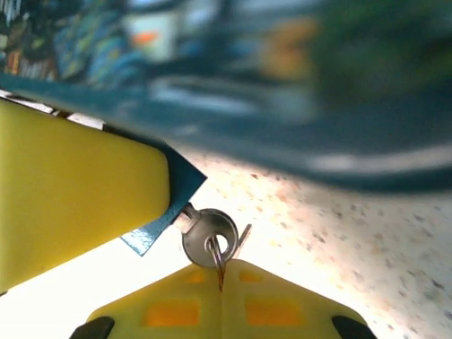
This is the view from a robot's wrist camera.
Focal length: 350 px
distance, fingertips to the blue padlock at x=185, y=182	1.1 inches
